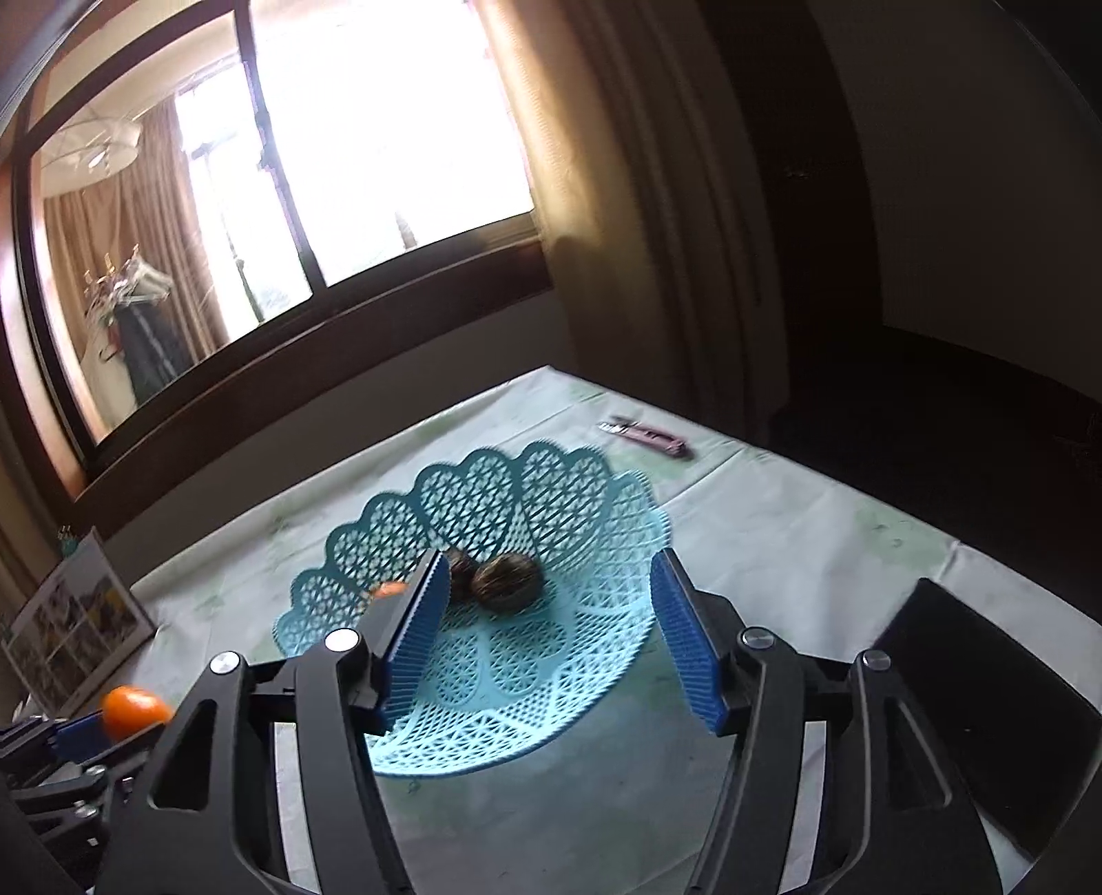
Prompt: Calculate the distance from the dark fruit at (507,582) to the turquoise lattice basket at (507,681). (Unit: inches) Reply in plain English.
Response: Straight-line distance, the dark fruit at (507,582) to the turquoise lattice basket at (507,681): 2.1 inches.

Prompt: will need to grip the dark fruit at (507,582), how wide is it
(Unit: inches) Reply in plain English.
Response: Side to side, the width of the dark fruit at (507,582) is about 1.5 inches.

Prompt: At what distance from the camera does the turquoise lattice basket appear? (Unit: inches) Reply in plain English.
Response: From where the picture was taken, the turquoise lattice basket is about 7.2 inches away.

